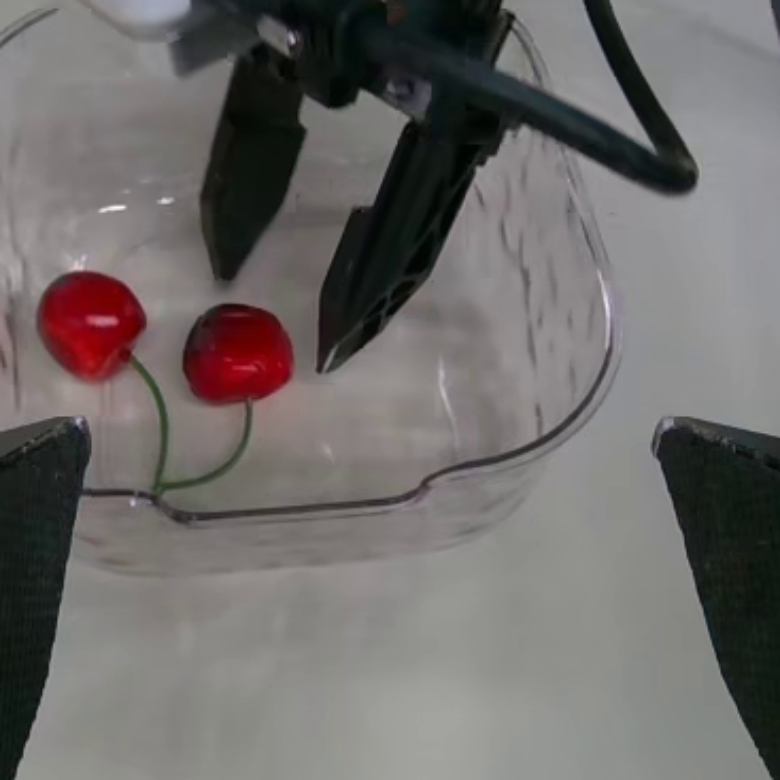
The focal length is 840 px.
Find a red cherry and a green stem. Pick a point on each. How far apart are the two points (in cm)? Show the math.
Red cherry: at (90, 317), depth ≈ 23.9 cm
Green stem: at (213, 477), depth ≈ 24.0 cm
Difference in the image plane ≈ 5.8 cm
Depth difference = 24.0 - 23.9 = 0.1 cm
Straight-line distance = √(difference in the image plane² + depth difference²) = √(5.8² + 0.1²) = 5.8 cm
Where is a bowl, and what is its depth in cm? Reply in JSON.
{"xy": [392, 455], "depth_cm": 24.5}
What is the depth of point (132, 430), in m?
0.247
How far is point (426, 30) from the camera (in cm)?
17.3
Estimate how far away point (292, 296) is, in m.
0.270
